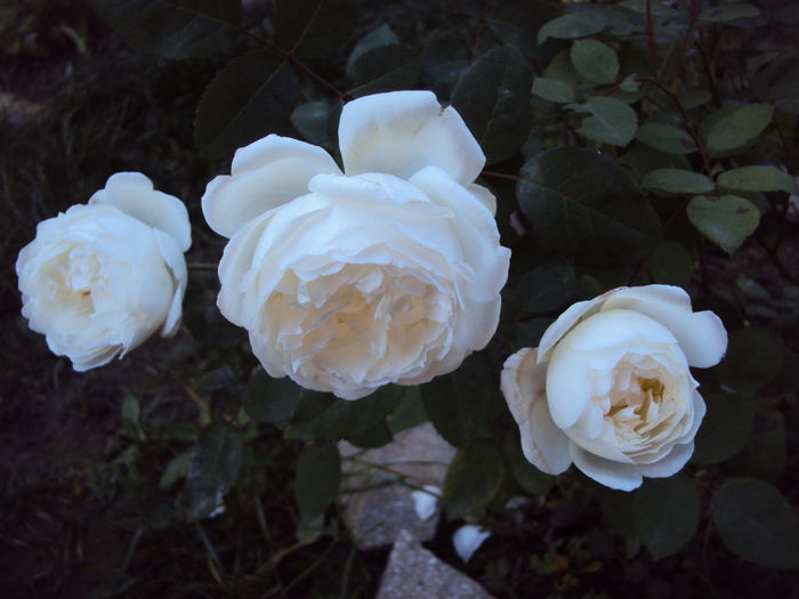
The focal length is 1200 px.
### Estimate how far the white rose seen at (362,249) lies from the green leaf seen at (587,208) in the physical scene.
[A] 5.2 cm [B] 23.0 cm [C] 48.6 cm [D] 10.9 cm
D

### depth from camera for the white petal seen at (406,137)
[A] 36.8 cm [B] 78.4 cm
A

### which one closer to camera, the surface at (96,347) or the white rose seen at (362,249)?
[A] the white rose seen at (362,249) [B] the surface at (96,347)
A

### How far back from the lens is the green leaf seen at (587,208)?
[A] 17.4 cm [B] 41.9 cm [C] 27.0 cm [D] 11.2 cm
B

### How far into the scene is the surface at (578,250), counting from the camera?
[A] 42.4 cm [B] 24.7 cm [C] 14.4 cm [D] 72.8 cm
A

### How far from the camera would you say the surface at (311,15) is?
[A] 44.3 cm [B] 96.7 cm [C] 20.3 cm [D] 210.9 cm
A

